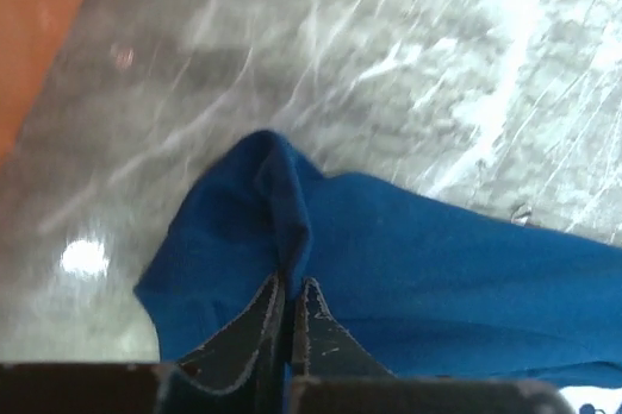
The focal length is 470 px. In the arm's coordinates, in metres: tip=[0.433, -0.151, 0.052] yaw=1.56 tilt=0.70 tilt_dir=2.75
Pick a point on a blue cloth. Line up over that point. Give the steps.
Blue cloth: pixel (447, 290)
Spot straight below the gripper: (279, 264)
Gap right in the image ≈ 0.075 m
Gap up in the image ≈ -0.019 m
Image right, in the arm's axes = (cos(yaw), sin(yaw)) = (cos(1.56), sin(1.56)) = (0.011, 1.000)
Image up, in the arm's axes = (-sin(yaw), cos(yaw)) = (-1.000, 0.011)
Move = gap right × image right + gap up × image up = 0.075 × (0.011, 1.000) + (-0.019) × (-1.000, 0.011) = (0.020, 0.075) m
Target = tip + move = (0.433, -0.151) + (0.020, 0.075) = (0.453, -0.076) m
Distance to move = √(0.020² + 0.075²) = 0.078 m
Lined up before the move (within 0.02 m)? 0.078 ≥ 0.02, so no
